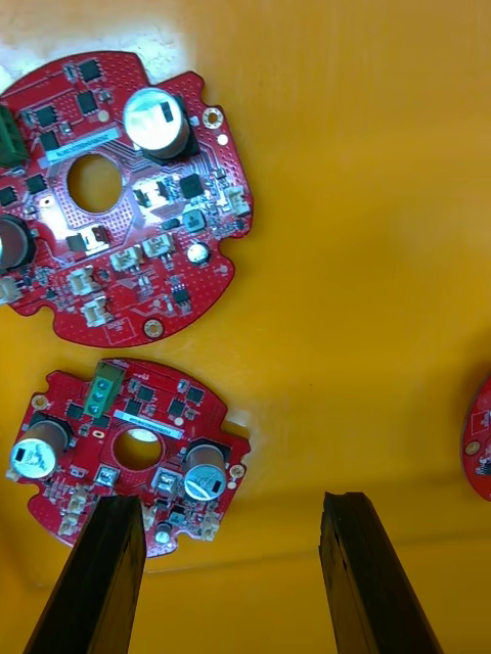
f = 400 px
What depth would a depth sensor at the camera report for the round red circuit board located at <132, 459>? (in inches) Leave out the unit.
6.6

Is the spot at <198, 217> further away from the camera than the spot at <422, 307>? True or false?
False

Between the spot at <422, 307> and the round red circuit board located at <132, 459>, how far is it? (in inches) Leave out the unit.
5.2

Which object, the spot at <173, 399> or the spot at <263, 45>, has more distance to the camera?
spot at <173, 399>

